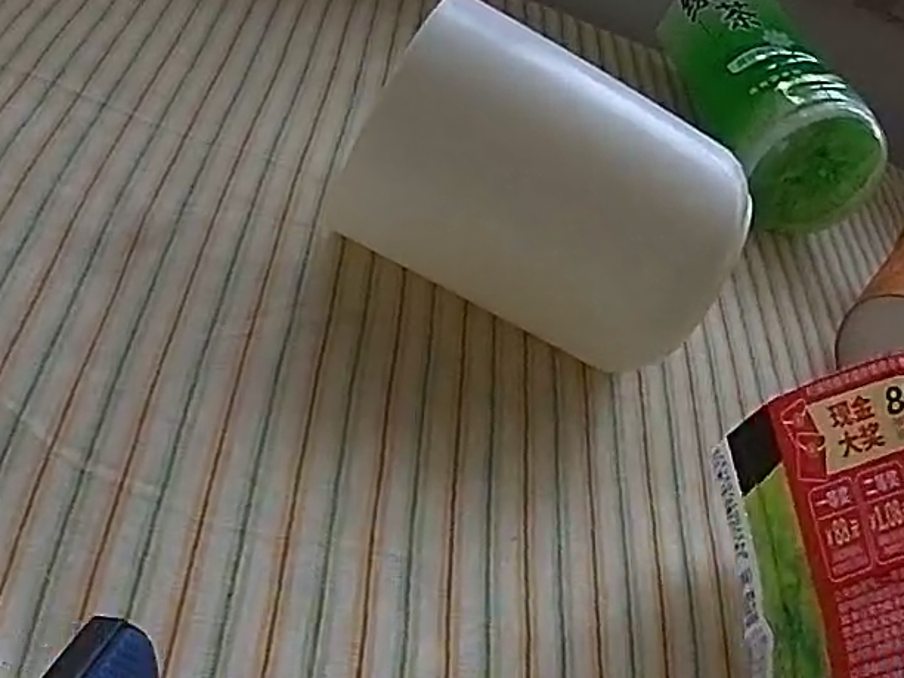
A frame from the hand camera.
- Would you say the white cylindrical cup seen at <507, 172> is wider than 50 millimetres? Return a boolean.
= true
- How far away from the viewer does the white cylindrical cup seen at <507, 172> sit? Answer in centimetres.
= 21.0
